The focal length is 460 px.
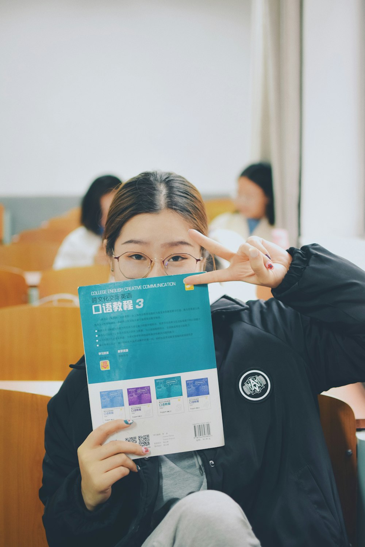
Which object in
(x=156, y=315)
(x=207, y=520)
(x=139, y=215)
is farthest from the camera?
(x=139, y=215)

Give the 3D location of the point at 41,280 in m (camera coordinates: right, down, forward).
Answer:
(-0.73, 0.04, 2.37)

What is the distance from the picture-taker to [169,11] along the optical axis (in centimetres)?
594

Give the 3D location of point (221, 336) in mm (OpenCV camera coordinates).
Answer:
(81, 133, 954)

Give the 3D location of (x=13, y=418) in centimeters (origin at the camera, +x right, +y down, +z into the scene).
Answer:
(-38, 33, 103)

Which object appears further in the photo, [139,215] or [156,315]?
[139,215]

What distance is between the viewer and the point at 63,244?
3.48 metres

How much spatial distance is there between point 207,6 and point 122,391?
6.33 m

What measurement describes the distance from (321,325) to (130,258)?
42 cm

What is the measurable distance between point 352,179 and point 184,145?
408cm

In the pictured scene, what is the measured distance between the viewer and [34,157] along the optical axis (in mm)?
6035

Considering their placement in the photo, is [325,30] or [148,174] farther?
[325,30]

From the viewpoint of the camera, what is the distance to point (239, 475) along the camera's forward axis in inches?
32.4

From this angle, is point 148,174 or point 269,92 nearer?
point 148,174

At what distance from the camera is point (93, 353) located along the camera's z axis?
2.65 feet

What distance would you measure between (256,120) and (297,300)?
294 cm

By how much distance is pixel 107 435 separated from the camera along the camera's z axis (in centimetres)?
79

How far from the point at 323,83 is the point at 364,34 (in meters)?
0.30

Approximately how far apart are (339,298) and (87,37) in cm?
619

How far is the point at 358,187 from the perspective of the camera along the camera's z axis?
235cm

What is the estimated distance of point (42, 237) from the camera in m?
4.75

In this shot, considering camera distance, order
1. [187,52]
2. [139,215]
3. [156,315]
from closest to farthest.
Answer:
[156,315], [139,215], [187,52]

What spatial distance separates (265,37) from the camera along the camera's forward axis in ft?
9.99
